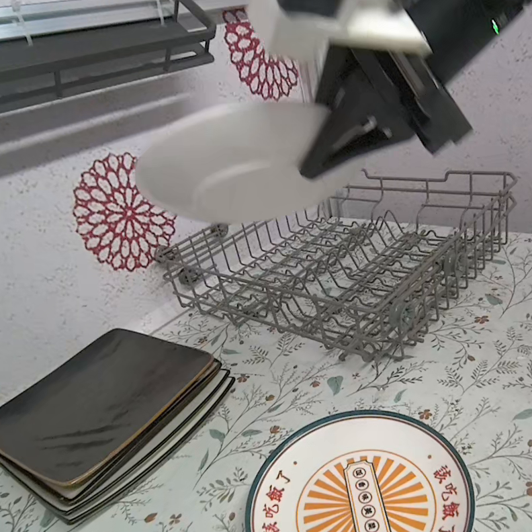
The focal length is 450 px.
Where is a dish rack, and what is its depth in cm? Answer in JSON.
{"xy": [344, 276], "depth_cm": 75.5}
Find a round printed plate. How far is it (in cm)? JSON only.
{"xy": [358, 522], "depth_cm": 36.2}
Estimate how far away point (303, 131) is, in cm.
29.4
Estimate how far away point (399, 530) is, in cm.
35.2
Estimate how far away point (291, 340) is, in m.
0.635
